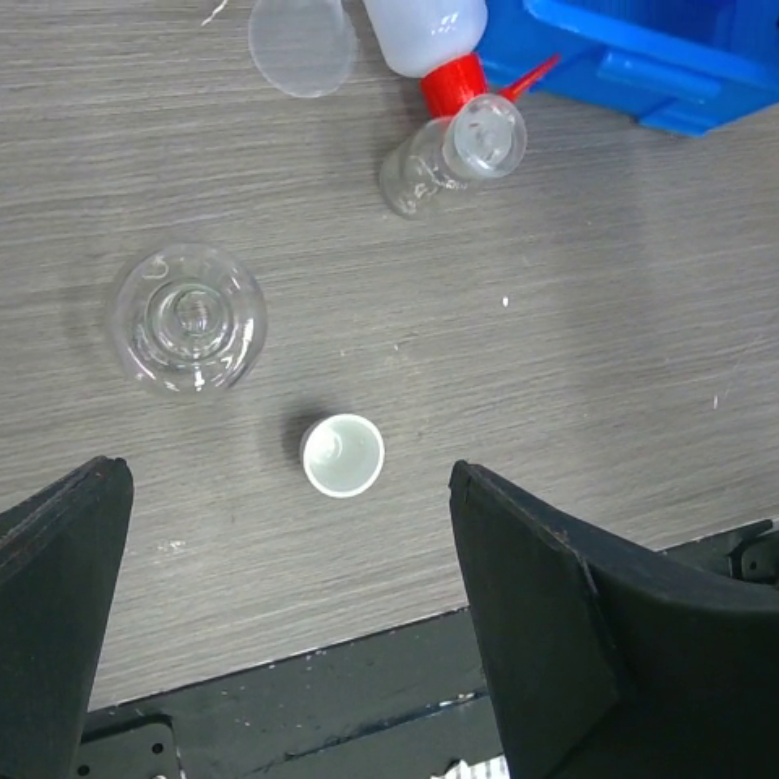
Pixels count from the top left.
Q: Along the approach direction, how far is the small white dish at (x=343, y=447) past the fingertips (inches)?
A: 4.8 inches or so.
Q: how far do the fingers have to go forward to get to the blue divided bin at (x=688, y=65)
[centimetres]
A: Still 26.8 centimetres.
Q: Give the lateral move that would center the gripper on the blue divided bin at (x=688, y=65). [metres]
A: Maybe 0.212 metres to the right.
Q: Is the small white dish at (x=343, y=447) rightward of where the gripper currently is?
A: Yes
